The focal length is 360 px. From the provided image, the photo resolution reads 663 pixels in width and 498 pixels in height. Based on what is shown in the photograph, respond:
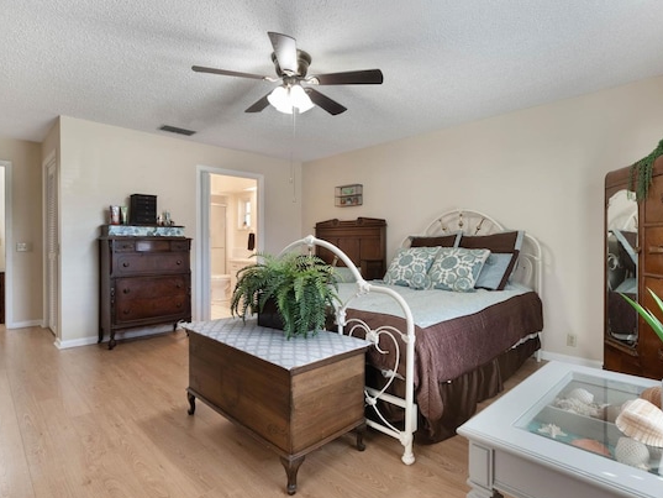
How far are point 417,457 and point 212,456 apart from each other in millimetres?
1085

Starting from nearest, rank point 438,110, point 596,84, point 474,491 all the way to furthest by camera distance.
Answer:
point 474,491 < point 596,84 < point 438,110

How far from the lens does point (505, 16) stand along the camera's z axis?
6.69ft

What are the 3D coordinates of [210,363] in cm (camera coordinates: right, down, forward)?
(-70, 67, 210)

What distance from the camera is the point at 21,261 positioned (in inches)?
192

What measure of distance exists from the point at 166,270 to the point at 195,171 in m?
1.42

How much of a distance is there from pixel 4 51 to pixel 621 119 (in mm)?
4625

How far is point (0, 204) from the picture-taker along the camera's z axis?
604cm

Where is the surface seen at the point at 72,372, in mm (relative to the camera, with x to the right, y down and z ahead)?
(-2229, 1067, 3146)

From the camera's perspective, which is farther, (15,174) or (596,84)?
(15,174)

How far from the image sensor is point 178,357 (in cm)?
355

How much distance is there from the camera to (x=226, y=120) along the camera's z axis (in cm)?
388

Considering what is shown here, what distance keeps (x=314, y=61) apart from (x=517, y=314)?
2465 mm

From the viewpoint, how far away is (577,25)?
211 centimetres

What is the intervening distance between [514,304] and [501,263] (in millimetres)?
471

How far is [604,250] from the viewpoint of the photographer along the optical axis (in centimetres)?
290

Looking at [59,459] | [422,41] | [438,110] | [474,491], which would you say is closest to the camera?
[474,491]

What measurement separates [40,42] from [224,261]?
5909 millimetres

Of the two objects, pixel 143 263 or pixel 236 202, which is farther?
pixel 236 202

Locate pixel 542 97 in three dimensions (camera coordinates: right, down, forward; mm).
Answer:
(1890, -1354, 3164)

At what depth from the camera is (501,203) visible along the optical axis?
3626 millimetres

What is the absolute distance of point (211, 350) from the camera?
82.1 inches
